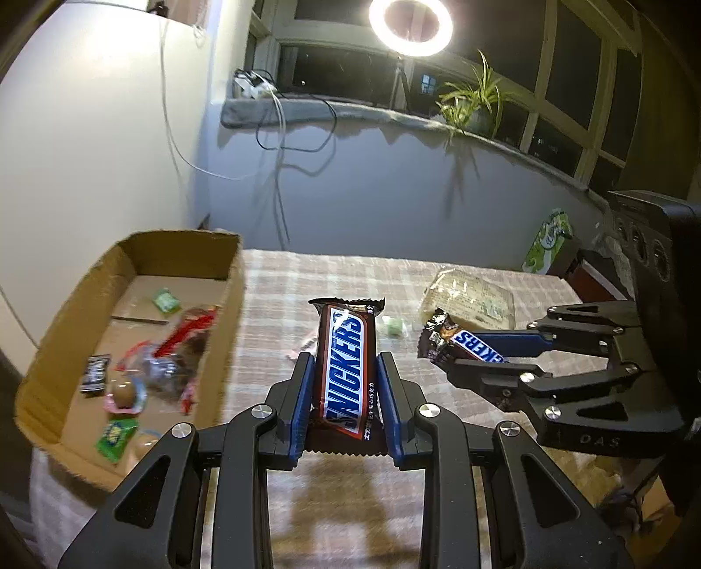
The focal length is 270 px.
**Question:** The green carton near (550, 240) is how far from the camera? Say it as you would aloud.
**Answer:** seven hundred fifty-three millimetres

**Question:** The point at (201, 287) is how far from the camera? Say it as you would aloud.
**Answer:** two hundred seventy-nine millimetres

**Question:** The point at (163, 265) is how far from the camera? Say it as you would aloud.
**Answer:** two hundred seventy-four millimetres

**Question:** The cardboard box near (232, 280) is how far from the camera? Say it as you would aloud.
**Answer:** two hundred nineteen millimetres

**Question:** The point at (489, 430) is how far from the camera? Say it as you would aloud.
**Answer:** sixty-nine millimetres

